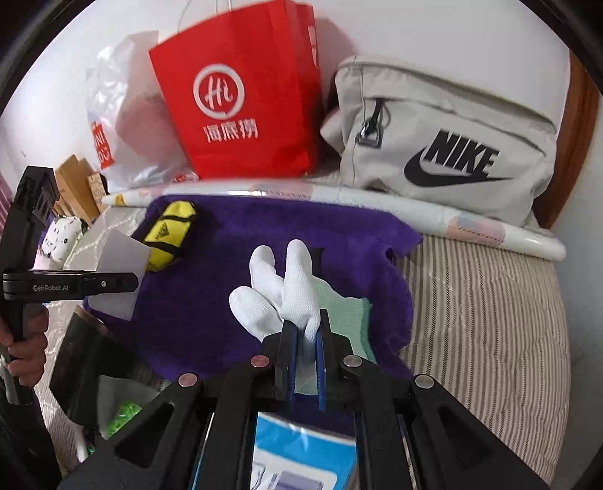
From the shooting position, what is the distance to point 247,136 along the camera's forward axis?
0.968 ft

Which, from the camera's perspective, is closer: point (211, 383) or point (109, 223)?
point (211, 383)

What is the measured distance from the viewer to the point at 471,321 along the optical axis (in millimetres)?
187

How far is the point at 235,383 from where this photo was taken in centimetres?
6.3

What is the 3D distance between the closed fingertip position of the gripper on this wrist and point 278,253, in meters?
0.136

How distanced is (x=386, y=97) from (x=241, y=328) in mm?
292

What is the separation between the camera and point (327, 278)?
22.8 cm

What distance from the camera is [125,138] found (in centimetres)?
26.6

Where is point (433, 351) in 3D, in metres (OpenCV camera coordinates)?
(0.116, 0.087, 0.177)

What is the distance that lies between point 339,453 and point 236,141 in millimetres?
374

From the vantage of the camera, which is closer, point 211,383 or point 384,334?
point 211,383

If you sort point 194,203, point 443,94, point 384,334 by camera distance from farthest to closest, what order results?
point 194,203 → point 443,94 → point 384,334

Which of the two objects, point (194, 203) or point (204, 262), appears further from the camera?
point (194, 203)

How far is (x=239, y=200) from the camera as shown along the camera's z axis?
276 mm

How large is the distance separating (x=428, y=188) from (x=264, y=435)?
0.922 feet

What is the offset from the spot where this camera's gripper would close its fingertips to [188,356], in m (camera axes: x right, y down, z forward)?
(-0.107, 0.053, 0.046)

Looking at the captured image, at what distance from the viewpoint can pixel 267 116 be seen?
0.265 meters

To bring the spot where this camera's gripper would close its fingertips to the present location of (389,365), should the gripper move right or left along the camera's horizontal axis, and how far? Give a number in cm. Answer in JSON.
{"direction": "right", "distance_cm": 5.5}

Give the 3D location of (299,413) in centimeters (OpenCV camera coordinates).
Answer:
(-0.4, 9.3, 11.5)

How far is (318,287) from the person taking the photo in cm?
14.9

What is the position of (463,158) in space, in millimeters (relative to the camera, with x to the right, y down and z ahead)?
(176, -110, 200)

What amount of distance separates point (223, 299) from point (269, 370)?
0.551 ft

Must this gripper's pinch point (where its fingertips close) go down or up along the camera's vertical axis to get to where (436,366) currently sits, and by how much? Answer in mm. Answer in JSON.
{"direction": "down", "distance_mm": 62}

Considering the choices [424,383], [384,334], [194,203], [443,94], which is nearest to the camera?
[424,383]

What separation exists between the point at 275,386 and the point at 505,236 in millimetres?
300

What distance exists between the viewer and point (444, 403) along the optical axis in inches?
1.98

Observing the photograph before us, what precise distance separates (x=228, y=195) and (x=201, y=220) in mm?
52
